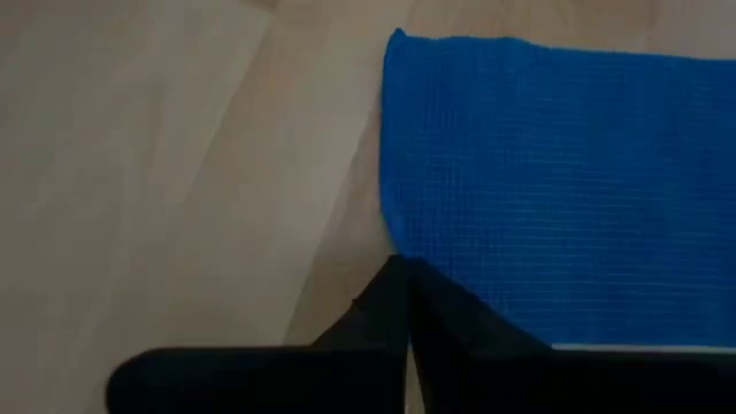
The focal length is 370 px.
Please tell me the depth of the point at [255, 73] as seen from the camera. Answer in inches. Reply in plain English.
From where the picture was taken, the point at [255, 73] is about 4.9 in away.

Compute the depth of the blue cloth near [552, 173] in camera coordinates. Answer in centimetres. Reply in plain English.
The depth of the blue cloth near [552, 173] is 12.2 cm.

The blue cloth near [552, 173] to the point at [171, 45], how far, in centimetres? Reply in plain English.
The direct distance between the blue cloth near [552, 173] and the point at [171, 45] works out to 13.3 cm.

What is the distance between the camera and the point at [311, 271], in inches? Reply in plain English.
From where the picture was taken, the point at [311, 271] is about 4.4 in away.

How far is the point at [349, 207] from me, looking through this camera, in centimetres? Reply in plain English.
The camera sees the point at [349, 207] at a depth of 11.7 cm.

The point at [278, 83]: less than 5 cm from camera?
no

